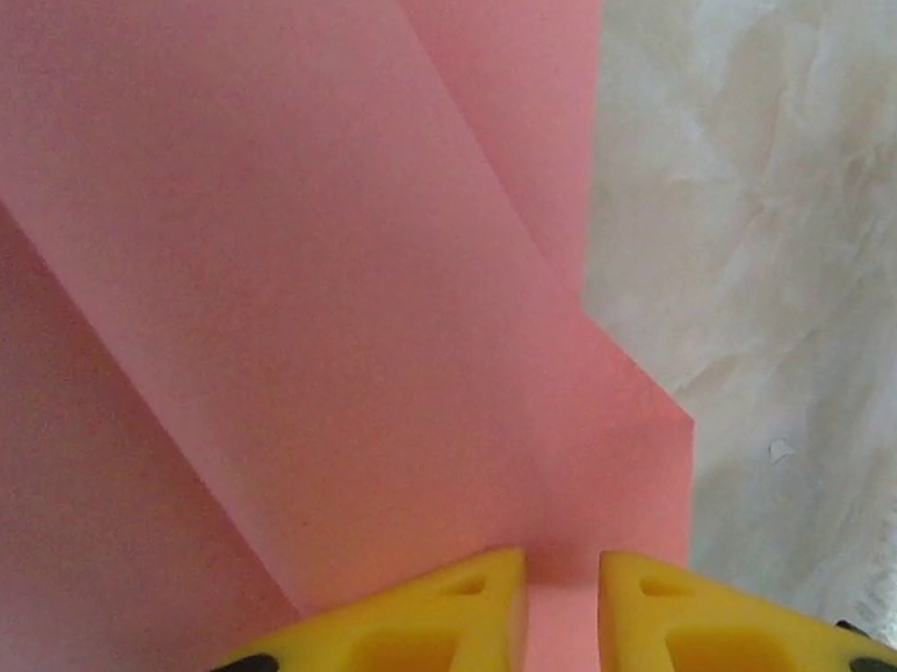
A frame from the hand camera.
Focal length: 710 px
Please tell me how far I should go up or down in the tool frame to center on the thin salmon-pink paper sheet at <289, 156>.
A. down by 0.058m
B. up by 0.058m
B.
how much left or right till im lined up with the thin salmon-pink paper sheet at <289, 156>
A. right by 0.025m
B. left by 0.025m
B.
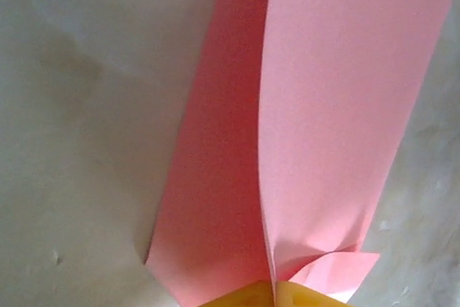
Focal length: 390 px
Please tell me how far I should go up or down in the tool frame to center on the thin salmon-pink paper sheet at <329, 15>.
A. down by 0.062m
B. up by 0.062m
B.
how much left or right till im lined up with the thin salmon-pink paper sheet
right by 0.014m
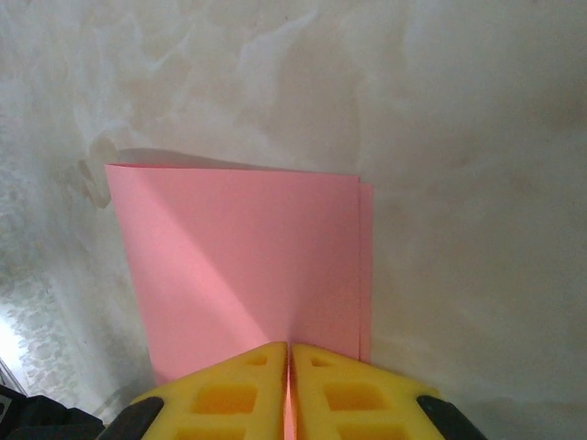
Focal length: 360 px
Please tell me how far I should go up or down in the tool frame to center on the thin salmon-pink paper sheet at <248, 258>.
A. up by 0.024m
B. down by 0.024m
A.
how much left or right till im lined up with the thin salmon-pink paper sheet
left by 0.012m
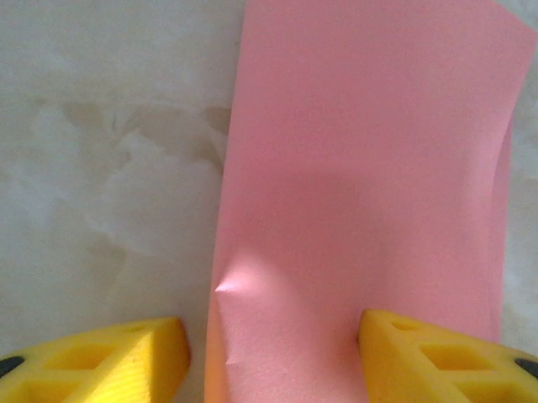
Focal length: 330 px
Please tell me how far I should go up or down in the tool frame to center on the thin salmon-pink paper sheet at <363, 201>.
A. down by 0.031m
B. up by 0.031m
B.
how much left or right till im lined up with the thin salmon-pink paper sheet
A. left by 0.028m
B. right by 0.028m
B.
